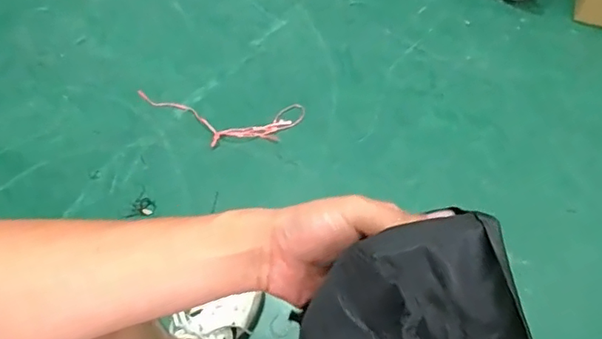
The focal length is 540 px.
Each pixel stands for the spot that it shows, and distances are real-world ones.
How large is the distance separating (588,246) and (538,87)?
16.22 inches

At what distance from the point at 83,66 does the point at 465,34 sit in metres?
0.918

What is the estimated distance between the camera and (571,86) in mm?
1256

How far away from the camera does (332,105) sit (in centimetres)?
120.8

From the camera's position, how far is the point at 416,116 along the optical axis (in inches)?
47.30

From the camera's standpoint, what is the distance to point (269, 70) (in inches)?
49.98

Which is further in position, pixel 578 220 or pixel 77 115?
pixel 77 115

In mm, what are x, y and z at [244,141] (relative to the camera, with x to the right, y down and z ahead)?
(-119, -58, 1144)

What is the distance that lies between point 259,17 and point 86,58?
0.435m

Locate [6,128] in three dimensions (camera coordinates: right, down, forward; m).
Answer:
(-0.627, -0.087, 1.156)

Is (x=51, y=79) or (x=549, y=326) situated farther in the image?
(x=51, y=79)

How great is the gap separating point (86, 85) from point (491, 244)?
111.7 cm

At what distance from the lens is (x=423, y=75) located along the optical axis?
1.267 m

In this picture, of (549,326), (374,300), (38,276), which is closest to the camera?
(374,300)

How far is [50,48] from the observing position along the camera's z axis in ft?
4.239

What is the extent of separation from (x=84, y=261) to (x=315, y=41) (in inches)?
42.20

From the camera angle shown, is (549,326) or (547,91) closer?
(549,326)

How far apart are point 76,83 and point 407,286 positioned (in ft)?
3.710

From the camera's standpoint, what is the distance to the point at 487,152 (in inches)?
45.46

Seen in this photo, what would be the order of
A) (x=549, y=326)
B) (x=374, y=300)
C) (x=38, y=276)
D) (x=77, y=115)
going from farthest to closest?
(x=77, y=115), (x=549, y=326), (x=38, y=276), (x=374, y=300)

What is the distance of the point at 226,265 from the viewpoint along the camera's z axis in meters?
0.372

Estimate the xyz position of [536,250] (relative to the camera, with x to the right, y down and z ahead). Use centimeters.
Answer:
(43.2, 14.9, 99.9)

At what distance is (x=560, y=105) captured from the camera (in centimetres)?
122.7
